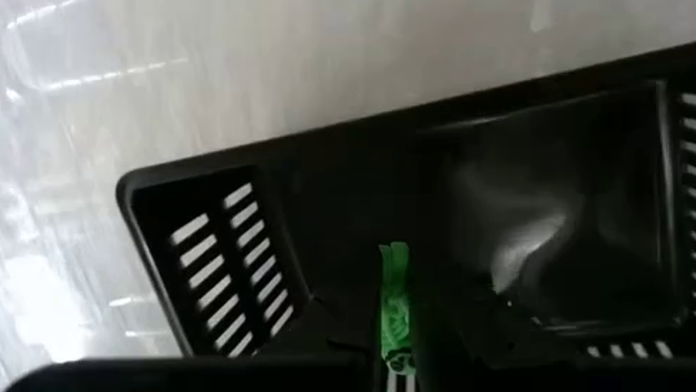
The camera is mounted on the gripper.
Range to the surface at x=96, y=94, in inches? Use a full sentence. The estimated depth of the surface at x=96, y=94 from the camera is 7 inches.
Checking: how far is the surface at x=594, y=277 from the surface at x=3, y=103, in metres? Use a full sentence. The actual distance between the surface at x=594, y=277 and the surface at x=3, y=103 is close to 0.23 metres.
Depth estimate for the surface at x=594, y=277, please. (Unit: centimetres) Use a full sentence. The depth of the surface at x=594, y=277 is 16 centimetres.
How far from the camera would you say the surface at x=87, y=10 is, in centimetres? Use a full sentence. The surface at x=87, y=10 has a depth from the camera of 16 centimetres.
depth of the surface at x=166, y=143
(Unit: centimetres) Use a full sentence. The surface at x=166, y=143 has a depth from the camera of 17 centimetres.
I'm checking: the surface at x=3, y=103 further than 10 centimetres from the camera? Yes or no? Yes
